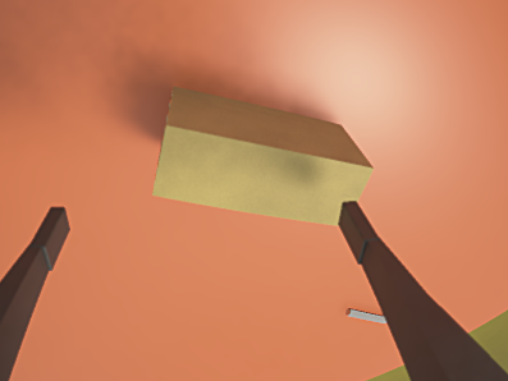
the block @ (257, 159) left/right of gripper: right
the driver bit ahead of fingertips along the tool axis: 6.5 cm
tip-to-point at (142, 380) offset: 5.8 cm to the left; 23.9 cm down; 7.5 cm forward
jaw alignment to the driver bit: 12.0 cm to the right; 14.7 cm down
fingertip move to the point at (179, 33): 0.9 cm to the left; 5.5 cm up; 5.9 cm forward
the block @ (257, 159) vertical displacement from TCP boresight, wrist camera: 1.4 cm up
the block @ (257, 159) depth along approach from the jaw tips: 1.8 cm
